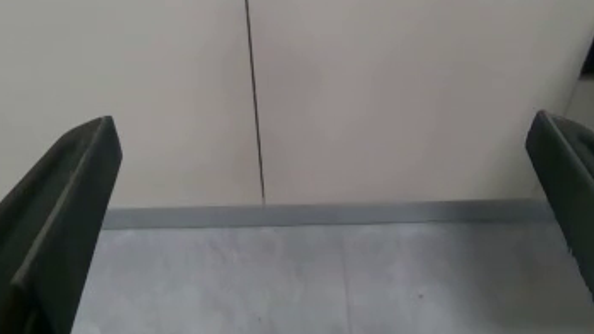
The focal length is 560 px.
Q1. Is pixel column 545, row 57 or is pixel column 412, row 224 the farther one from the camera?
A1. pixel column 412, row 224

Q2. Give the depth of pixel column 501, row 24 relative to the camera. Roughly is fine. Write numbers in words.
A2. six hundred fifty-three millimetres

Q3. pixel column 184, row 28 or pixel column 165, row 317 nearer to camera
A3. pixel column 184, row 28

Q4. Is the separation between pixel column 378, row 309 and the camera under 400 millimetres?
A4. no

